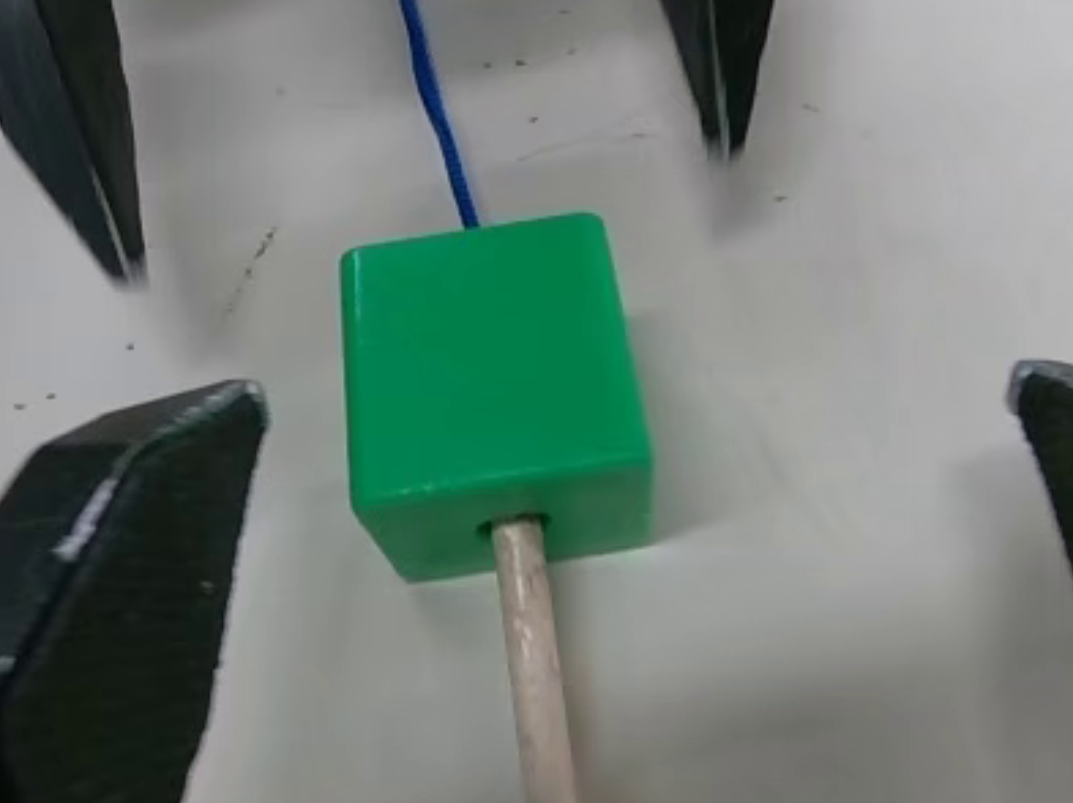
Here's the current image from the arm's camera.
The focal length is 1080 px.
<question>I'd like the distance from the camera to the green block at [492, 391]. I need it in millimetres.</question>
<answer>Approximately 105 mm.</answer>
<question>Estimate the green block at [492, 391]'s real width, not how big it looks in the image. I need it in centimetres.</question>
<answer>Approximately 2.8 cm.</answer>
